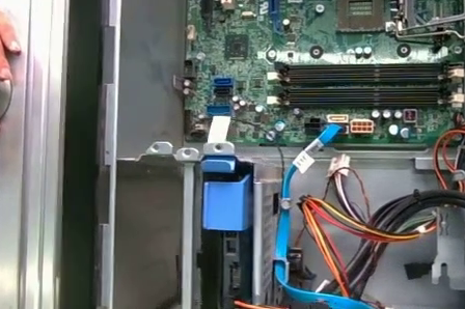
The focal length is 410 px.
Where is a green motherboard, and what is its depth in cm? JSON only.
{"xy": [324, 21], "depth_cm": 36.7}
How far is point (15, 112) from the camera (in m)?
0.422
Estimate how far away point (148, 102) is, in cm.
32.1
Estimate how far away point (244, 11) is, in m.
0.374
